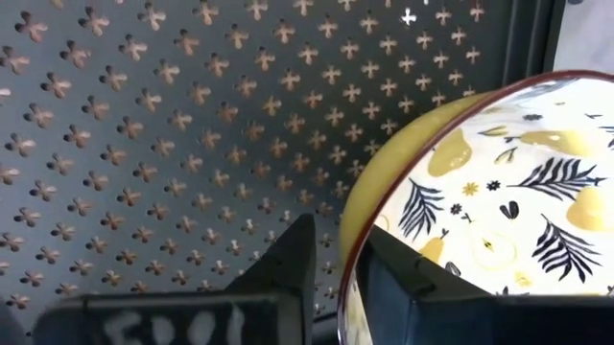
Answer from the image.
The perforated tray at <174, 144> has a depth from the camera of 11.0 cm.
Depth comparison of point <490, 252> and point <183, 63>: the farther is point <490, 252>.
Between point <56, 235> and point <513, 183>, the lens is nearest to point <56, 235>.
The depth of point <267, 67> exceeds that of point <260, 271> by 4.3 cm.
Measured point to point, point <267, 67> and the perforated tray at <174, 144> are 4.3 cm apart.
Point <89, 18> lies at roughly 9.0 cm from the camera.
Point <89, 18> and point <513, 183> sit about 16.6 cm from each other.
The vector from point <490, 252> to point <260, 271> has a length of 11.7 cm.
